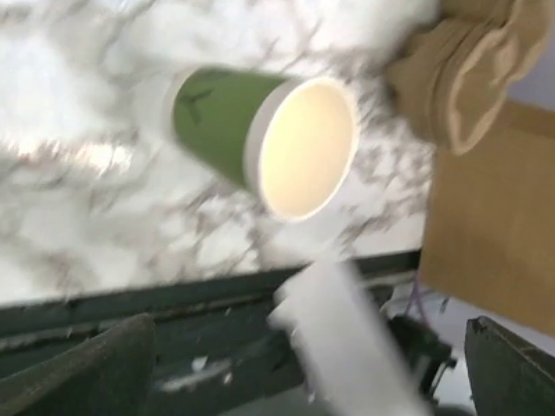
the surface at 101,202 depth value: 37.3 centimeters
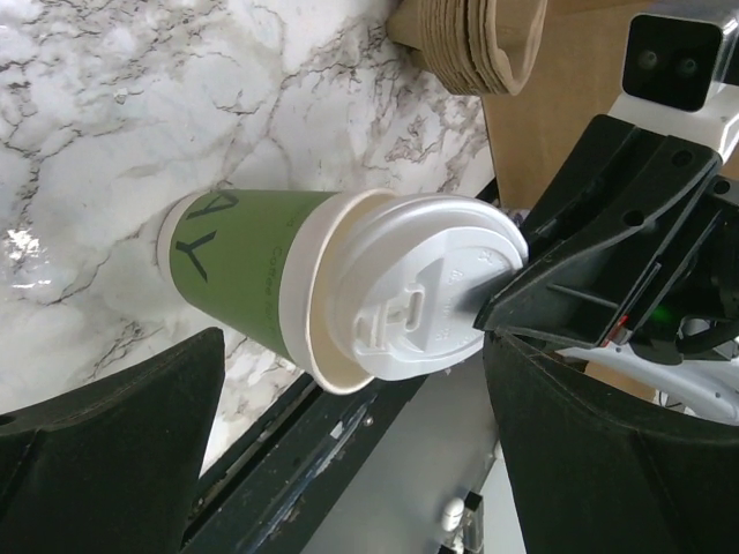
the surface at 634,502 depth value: 6.4 centimeters
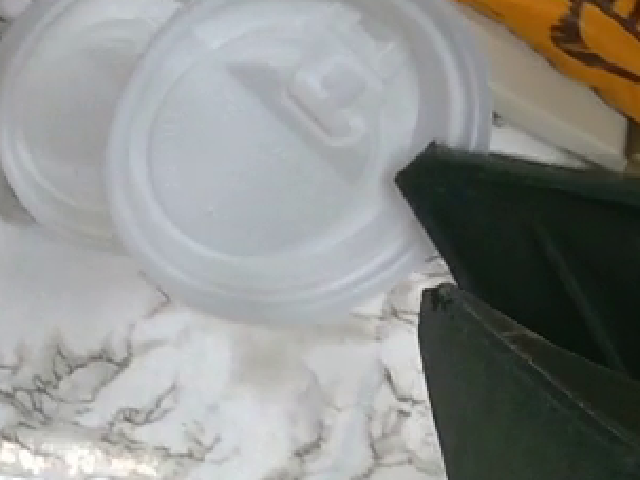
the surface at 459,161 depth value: 20.2 centimeters
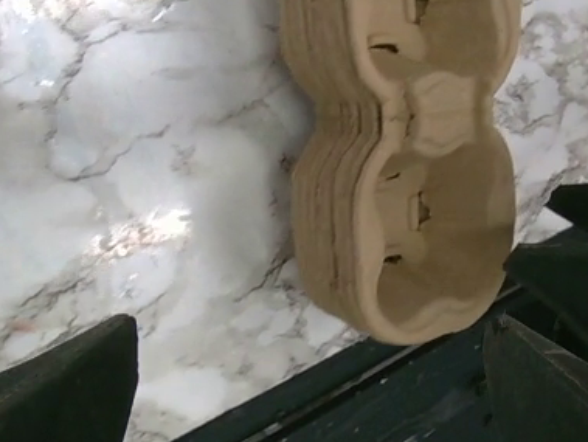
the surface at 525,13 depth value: 42.6 centimeters
